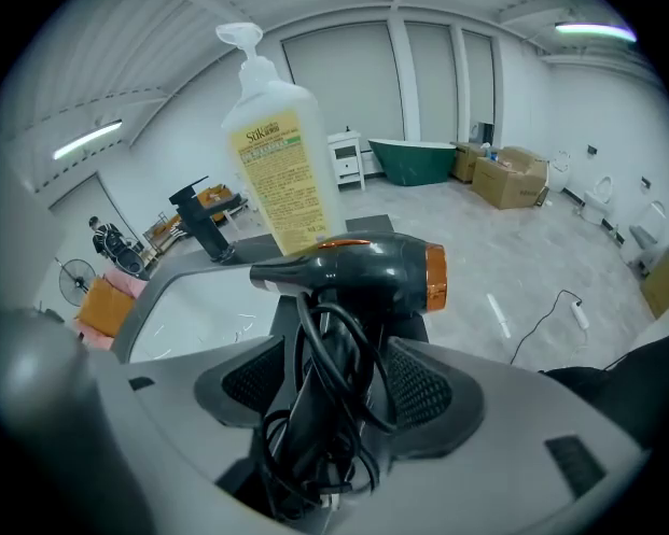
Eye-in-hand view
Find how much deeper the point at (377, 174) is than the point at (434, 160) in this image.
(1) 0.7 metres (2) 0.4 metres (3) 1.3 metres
(1) 0.7 metres
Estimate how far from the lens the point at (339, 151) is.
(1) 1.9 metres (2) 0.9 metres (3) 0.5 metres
(1) 1.9 metres
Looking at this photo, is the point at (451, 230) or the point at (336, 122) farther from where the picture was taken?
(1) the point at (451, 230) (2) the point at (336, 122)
(2) the point at (336, 122)
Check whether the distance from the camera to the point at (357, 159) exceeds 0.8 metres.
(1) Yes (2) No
(1) Yes
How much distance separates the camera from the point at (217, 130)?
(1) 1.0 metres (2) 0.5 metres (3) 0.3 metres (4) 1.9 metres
(4) 1.9 metres
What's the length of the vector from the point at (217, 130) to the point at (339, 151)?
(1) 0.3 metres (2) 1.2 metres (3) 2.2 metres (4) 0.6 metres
(3) 2.2 metres
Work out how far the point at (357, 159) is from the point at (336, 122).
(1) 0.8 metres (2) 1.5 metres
(1) 0.8 metres
